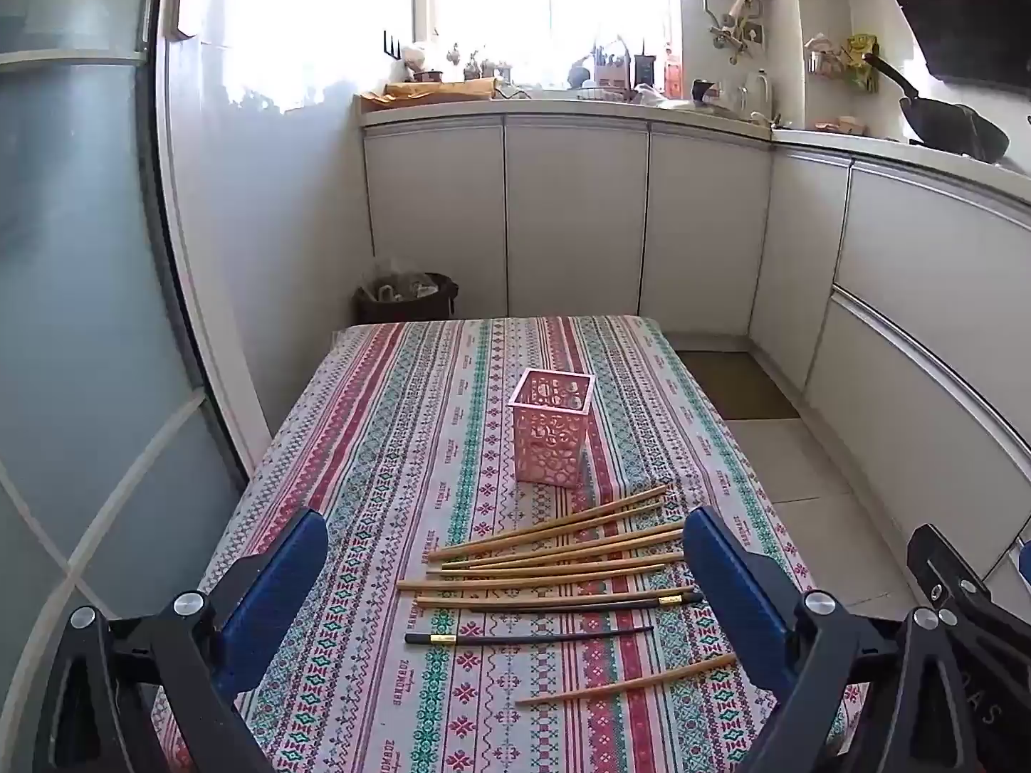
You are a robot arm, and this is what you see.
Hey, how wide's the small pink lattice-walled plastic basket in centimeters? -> around 7 cm
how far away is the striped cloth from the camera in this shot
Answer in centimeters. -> around 53 cm
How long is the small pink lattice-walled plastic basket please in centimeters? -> around 12 cm
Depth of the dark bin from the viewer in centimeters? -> around 109 cm
